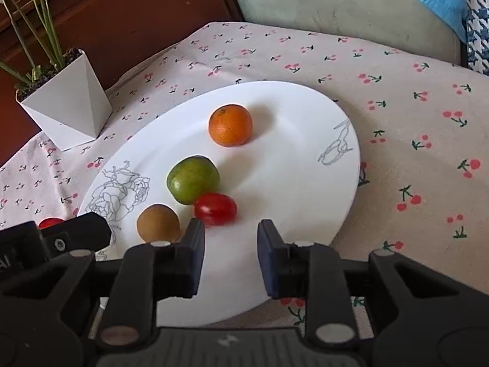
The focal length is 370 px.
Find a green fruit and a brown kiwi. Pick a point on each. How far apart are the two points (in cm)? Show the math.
Green fruit: at (193, 180), depth ≈ 21.9 cm
Brown kiwi: at (158, 223), depth ≈ 19.9 cm
Difference across the image ≈ 2.8 cm
Depth difference = 21.9 - 19.9 = 2.0 cm
Distance = √(difference across the image² + depth difference²) = √(2.8² + 2.0²) = 3.4 cm
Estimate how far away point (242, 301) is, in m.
0.16
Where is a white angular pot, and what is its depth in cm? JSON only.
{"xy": [67, 101], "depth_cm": 34.9}
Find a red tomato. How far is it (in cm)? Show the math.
Pixel: (216, 208)
Opposite edges: (193, 209), (237, 209)
Size in pixels = 237 - 193 = 44 px
Real size ≈ 2.5 cm
Distance from the camera = focal length · real size / size in pixels = 370 · 2.5 / 44 = 21.0 cm
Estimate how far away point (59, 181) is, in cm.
33.6
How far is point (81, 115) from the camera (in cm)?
36.3
